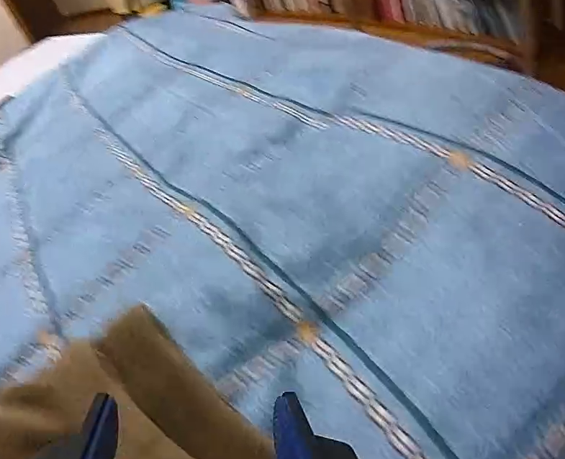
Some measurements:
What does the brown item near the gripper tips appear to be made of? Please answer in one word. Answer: Fabric
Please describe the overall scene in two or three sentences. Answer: A light blue covering with a pattern of crossing lines is spread over a broad surface that resembles a bed. A piece of brown cloth lies on it near the lower left, close to two dark gripper tips at the bottom edge. In the background, a row of what appear to be books stands on a wooden shelf.
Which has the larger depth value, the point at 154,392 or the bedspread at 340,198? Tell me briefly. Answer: The bedspread is the more distant one.
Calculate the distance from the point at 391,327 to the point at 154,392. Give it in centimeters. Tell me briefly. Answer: Roughly 11.3 cm in a straight line.
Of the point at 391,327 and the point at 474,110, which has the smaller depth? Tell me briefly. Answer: The point at 391,327, by the look of it.
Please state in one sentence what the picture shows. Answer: The picture shows a brown piece of cloth lying on a light blue patterned covering, with two dark gripper tips at the bottom edge and a shelf of what appear to be books in the background.
